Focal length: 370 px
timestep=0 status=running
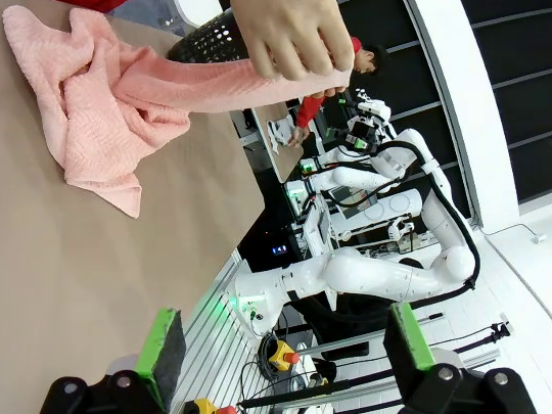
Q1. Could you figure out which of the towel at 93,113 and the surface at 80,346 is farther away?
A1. towel at 93,113

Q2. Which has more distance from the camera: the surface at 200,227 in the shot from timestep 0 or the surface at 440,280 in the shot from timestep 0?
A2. surface at 440,280 in the shot from timestep 0

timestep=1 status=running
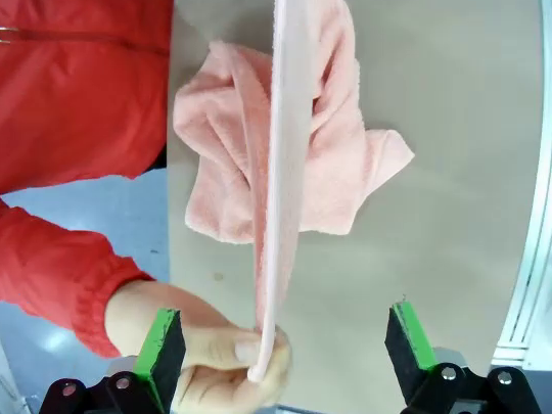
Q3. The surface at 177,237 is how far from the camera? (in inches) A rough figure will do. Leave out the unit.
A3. 26

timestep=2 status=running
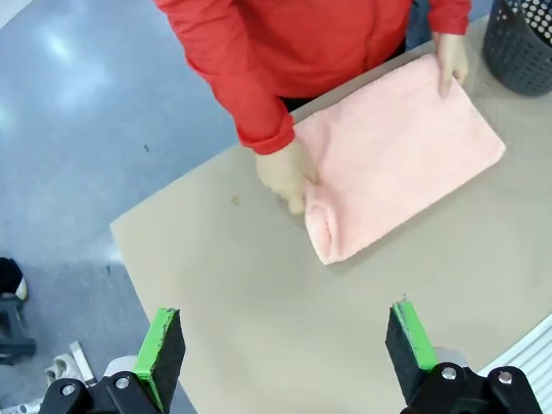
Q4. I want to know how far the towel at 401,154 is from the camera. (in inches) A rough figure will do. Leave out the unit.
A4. 26

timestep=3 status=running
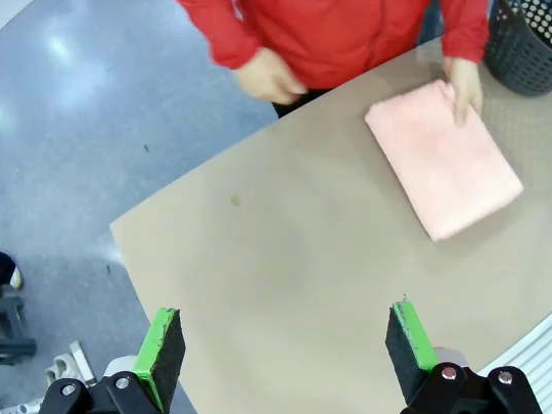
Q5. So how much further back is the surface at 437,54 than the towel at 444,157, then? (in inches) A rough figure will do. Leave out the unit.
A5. 4

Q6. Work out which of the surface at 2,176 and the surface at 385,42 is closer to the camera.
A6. surface at 385,42

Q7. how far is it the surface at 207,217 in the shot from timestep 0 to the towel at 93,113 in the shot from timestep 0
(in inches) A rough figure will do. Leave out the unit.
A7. 16

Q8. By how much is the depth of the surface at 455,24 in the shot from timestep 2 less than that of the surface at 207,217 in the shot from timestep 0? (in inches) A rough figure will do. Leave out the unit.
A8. 10

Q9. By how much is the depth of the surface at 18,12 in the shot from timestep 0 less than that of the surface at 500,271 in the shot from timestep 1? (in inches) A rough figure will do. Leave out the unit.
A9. 5

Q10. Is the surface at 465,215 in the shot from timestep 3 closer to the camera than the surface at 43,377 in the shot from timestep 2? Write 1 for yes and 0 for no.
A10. 1

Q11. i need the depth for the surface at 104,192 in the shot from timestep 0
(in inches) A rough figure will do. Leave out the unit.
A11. 20

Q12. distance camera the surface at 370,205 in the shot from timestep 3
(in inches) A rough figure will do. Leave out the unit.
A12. 26

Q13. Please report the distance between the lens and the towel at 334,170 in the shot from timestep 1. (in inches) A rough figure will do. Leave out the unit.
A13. 20

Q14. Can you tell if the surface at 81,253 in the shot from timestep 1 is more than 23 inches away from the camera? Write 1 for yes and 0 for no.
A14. 0

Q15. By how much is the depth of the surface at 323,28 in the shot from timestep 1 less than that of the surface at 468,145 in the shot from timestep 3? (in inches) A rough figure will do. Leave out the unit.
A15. 6

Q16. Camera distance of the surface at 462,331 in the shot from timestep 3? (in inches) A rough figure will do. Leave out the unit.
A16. 23

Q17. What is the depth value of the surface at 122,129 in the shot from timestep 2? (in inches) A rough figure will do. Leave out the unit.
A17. 72

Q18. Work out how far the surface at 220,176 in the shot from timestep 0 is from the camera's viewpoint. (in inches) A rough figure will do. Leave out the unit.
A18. 37

